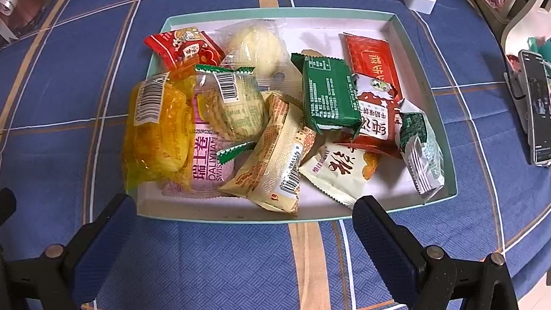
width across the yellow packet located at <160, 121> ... 5.3 cm
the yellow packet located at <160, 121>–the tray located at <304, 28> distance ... 21.6 cm
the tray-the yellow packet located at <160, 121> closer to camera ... the yellow packet
